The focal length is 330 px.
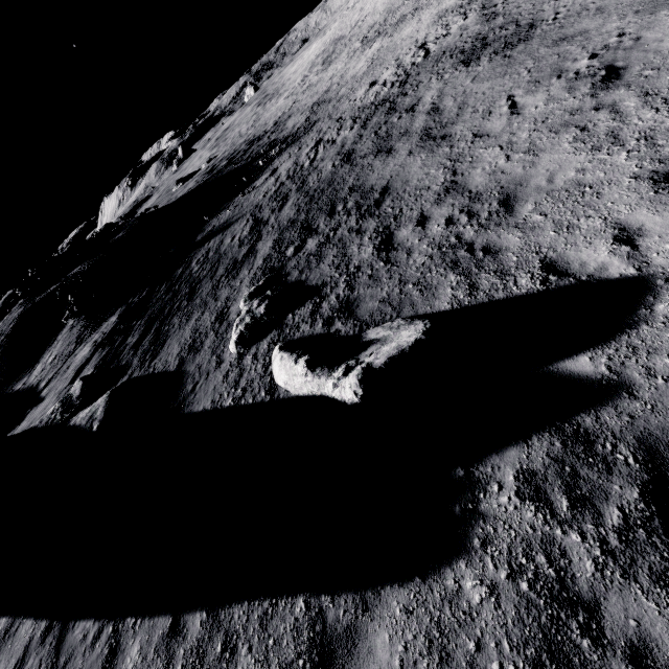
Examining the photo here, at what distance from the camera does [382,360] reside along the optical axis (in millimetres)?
5441

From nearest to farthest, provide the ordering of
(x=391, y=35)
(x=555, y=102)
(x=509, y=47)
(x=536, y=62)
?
(x=555, y=102) → (x=536, y=62) → (x=509, y=47) → (x=391, y=35)

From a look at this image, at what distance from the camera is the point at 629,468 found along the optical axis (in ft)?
11.5

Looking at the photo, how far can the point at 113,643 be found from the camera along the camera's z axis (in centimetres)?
553

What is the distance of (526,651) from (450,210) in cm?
766

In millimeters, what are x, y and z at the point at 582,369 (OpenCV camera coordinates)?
(3198, 451, 4309)

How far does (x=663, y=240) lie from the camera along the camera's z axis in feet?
15.5

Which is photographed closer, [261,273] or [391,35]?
[261,273]

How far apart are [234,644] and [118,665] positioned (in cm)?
238

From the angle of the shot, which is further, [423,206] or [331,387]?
[423,206]

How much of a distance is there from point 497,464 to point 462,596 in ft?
4.83

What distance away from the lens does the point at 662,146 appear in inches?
221

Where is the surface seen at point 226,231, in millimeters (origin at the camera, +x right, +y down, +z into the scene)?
(-5407, -5146, 16719)

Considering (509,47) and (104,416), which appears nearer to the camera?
(104,416)

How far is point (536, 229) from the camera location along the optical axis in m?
6.13

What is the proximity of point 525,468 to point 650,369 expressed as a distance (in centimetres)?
186

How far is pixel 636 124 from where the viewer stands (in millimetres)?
6223

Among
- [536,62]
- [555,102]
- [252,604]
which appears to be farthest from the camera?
[536,62]

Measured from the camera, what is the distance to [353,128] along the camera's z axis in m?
16.0

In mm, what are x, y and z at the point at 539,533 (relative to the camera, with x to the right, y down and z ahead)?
(2185, 2118, 3559)

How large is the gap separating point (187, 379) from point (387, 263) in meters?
6.39

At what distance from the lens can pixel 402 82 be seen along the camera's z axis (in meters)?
16.3

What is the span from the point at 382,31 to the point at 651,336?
36.3m
